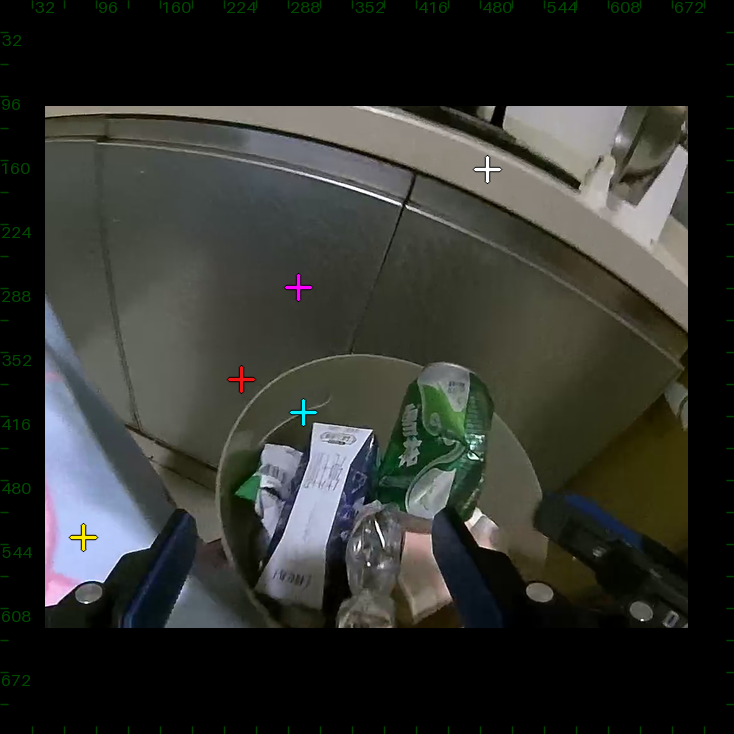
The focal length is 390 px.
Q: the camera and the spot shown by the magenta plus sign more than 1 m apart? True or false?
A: false
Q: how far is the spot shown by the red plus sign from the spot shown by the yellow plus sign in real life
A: about 0.440 m
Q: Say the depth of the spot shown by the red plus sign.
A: about 0.546 m
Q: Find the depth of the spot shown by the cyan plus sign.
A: about 0.284 m
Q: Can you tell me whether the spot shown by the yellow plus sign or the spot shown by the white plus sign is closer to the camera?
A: the spot shown by the yellow plus sign
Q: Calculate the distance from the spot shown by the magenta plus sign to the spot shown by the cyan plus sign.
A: about 0.187 m
